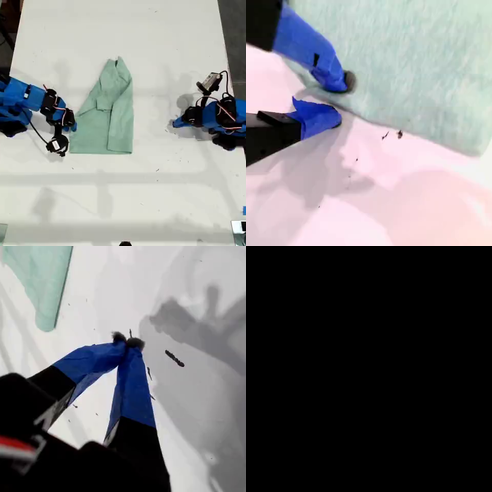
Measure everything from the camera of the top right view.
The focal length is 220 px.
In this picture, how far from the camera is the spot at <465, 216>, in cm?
10.2cm
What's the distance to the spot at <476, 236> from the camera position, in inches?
3.9in
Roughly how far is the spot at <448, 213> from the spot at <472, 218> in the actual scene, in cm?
1.0cm
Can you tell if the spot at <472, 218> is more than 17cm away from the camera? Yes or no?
no
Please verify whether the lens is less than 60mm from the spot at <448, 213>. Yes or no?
no
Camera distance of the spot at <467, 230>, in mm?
101mm
